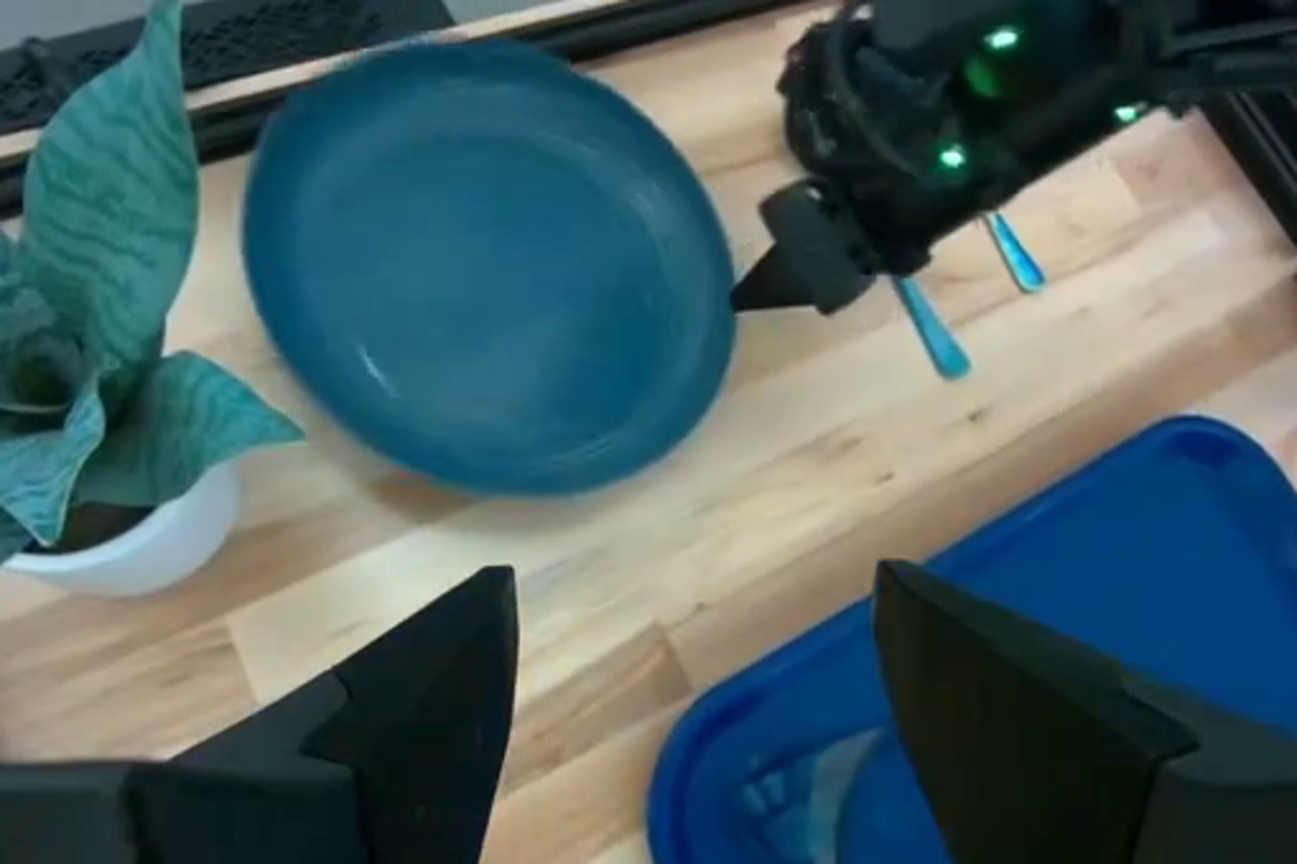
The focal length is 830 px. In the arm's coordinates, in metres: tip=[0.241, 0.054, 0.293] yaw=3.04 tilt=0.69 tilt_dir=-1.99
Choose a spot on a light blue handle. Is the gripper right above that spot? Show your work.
Light blue handle: at (944, 347)
Going straight down, the gripper lands at: (482, 683)
Error right in the picture ~ 0.270 m
Error up in the picture ~ 0.199 m
Picture right, in the arm's axes = (cos(yaw), sin(yaw)) = (cos(3.04), sin(3.04)) = (-0.995, 0.101)
Picture up, in the arm's axes = (-sin(yaw), cos(yaw)) = (-0.101, -0.995)
Move = error right * picture right + error up * picture up = 0.270 * (-0.995, 0.101) + 0.199 * (-0.101, -0.995) = (-0.289, -0.171) m
Target = tip + move = (0.241, 0.054) + (-0.289, -0.171) = (-0.048, -0.117) m
Distance to move = sqrt((-0.289)**2 + (-0.171)**2) = 0.336 m
Lined up (within 0.02 m)? 0.336 >= 0.02, so no
